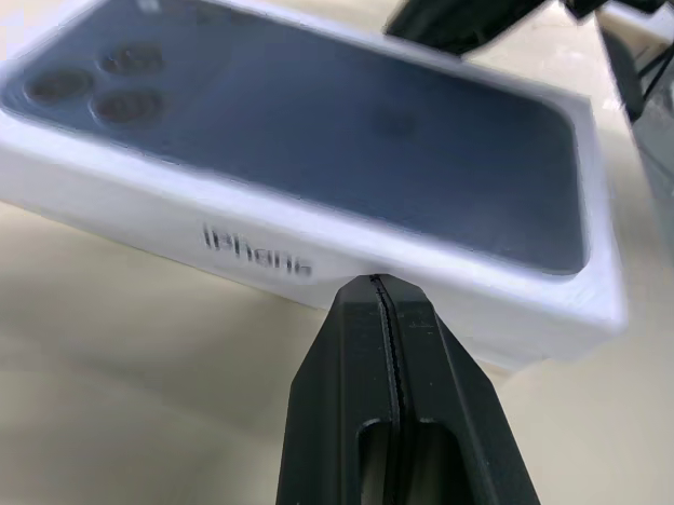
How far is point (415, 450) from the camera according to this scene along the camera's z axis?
0.191 feet

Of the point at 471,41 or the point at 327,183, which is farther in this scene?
the point at 471,41

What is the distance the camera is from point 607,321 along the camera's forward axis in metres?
0.090

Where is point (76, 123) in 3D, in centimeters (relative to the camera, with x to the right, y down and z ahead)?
(-6.2, -3.1, 9.9)

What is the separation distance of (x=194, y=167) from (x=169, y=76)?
3.6cm

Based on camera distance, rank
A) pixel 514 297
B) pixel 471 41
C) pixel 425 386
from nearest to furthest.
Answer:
pixel 425 386 < pixel 514 297 < pixel 471 41

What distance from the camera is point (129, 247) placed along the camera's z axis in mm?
122

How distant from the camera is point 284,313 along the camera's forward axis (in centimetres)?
12.2

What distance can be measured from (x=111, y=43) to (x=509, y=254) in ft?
0.395

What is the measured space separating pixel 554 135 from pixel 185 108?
10.7cm

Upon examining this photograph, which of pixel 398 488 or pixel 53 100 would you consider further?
pixel 53 100

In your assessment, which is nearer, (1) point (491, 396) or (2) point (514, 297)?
(1) point (491, 396)

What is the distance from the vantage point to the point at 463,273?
0.298 ft

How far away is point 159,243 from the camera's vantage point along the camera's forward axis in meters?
0.111

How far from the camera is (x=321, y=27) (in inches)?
5.57

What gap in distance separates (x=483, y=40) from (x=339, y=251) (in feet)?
0.362

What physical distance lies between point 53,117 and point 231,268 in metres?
0.055

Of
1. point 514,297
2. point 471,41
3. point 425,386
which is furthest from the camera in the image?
point 471,41

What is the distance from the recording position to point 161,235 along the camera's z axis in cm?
10.6

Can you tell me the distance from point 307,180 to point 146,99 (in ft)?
0.157

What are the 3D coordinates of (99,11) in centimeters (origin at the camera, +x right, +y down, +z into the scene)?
(-7.1, -7.3, 12.6)

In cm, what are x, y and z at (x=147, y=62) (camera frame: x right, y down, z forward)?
(-5.2, -5.3, 11.6)

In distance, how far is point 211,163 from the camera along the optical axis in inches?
3.81
